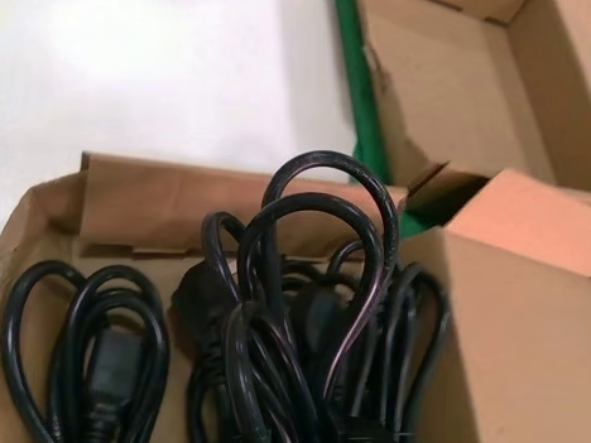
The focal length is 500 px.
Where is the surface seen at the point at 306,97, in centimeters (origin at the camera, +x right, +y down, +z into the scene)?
(0.7, -9.0, 36.5)

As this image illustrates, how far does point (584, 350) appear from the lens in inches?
13.68

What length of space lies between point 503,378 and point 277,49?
0.883 feet

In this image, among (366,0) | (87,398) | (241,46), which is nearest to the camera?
(87,398)

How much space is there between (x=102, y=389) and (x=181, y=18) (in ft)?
0.856

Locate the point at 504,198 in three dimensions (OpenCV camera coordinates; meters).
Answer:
(0.128, -0.014, 0.312)

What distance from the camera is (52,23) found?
1.003 ft

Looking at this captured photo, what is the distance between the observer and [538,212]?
1.089 feet

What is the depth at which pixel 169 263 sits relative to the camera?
26.7 cm

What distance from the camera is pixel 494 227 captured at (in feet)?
1.053

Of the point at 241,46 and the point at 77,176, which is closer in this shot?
the point at 77,176

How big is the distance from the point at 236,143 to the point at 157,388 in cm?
16.6

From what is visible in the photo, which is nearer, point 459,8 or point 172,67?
point 172,67

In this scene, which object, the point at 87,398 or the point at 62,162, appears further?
the point at 62,162

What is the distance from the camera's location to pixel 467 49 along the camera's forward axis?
464 mm

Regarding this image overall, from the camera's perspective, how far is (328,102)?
372mm

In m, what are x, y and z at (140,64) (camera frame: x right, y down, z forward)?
(-0.101, -0.102, 0.320)

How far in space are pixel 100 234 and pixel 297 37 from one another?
0.764 feet

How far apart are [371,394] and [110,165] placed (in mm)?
161

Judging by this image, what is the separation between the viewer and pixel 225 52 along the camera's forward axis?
354 millimetres

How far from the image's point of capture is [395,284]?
26.0cm

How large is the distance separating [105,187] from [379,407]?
0.536 feet

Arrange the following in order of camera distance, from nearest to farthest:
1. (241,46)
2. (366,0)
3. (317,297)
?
(317,297) → (241,46) → (366,0)
